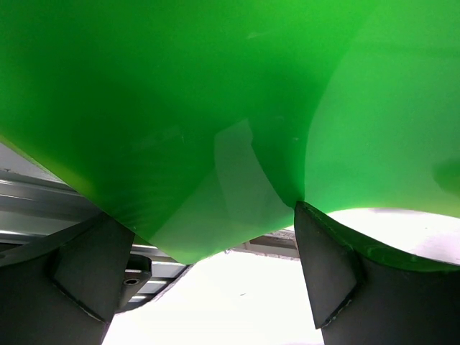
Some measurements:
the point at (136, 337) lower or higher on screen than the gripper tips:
Lower.
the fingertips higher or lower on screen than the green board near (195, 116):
Lower.
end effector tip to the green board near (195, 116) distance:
3 in.
